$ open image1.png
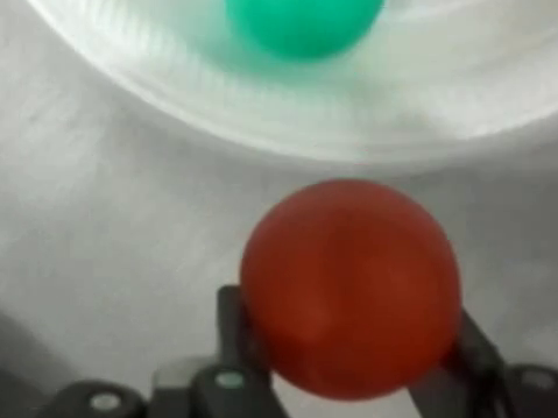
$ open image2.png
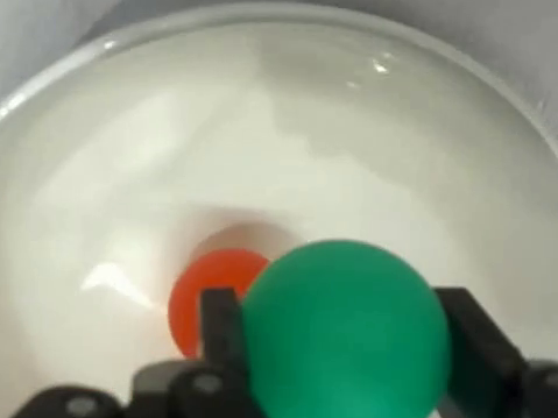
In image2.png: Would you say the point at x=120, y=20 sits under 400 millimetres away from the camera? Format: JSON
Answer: {"answer": true}
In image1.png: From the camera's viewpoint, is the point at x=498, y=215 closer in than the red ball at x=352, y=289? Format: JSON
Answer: {"answer": false}
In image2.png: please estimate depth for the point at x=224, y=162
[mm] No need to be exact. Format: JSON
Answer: {"answer_mm": 256}
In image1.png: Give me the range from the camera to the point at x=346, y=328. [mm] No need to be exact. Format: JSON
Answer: {"answer_mm": 145}
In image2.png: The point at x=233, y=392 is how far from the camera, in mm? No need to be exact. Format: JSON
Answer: {"answer_mm": 123}
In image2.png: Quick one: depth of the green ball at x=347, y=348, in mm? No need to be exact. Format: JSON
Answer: {"answer_mm": 152}
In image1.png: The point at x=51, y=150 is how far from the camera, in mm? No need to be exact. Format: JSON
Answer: {"answer_mm": 253}
